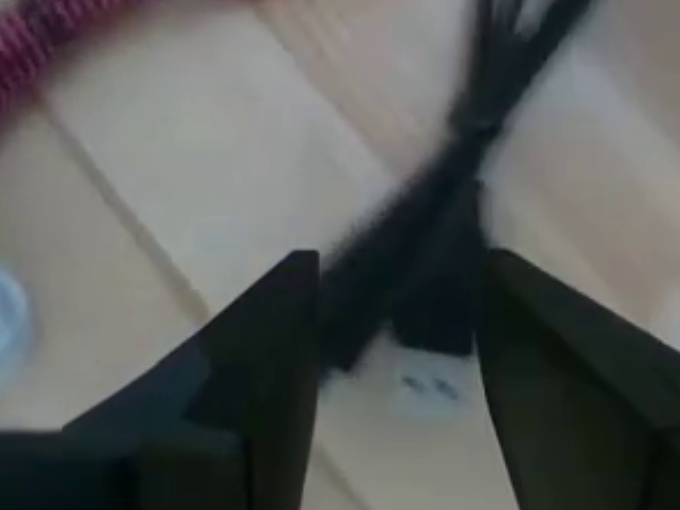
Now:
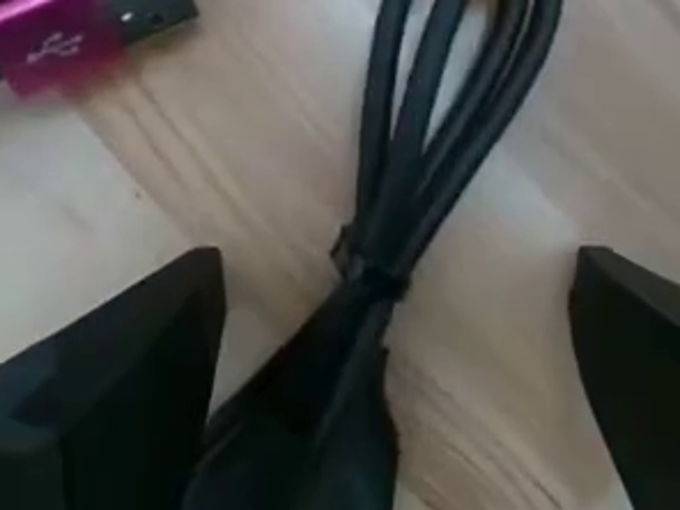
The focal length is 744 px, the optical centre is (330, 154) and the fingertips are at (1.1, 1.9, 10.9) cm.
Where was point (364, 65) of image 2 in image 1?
out of view
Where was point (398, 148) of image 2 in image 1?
[499, 33]
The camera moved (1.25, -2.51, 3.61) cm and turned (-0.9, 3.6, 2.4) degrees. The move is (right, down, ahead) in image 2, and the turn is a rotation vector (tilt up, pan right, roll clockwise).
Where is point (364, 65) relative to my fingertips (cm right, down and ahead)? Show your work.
In image 1: out of view, so can't triangulate
Estimated depth ~ 11.2 cm
Right of the camera = (x - centre x) * depth / focal length = (364 - 330) * 11.2 / 744 = 0.5 cm
Down from the camera = (y - centre y) * depth / focal length = (65 - 154) * 11.2 / 744 = -1.3 cm
Offset = (right, down, depth) - fingertips = (0.5, -1.3, 11.2) - (1.1, 1.9, 10.9) = (-0.6, -3.2, 0.3) cm
Would closing now pinch that exact spot? no
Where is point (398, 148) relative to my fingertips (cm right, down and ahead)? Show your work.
In image 1: (499, 33)
Lens distortion: small
Without the rotation = (499, 33) rotated by (0.9, -3.6, -2.4) degrees = (445, 17)
Disparity in y = 17 - 148 = -131 px
Pixels from centre = 17 - 154 = -137 px
Depth = (focal length * move down - pixels from centre * move ahead) / disparity = (744 * (-2.51) - (-137) * 3.61) / (-131) = (-1867.44 - (-494.57)) / (-131) = -1372.87 / (-131) = 10.5 cm
Right of the camera = (x - centre x) * depth / focal length = (398 - 330) * 10.5 / 744 = 1.0 cm
Down from the camera = (y - centre y) * depth / focal length = (148 - 154) * 10.5 / 744 = -0.1 cm
Offset = (right, down, depth) - fingertips = (1.0, -0.1, 10.5) - (1.1, 1.9, 10.9) = (-0.1, -2.0, -0.4) cm
Would closing now pinch that exact spot? no
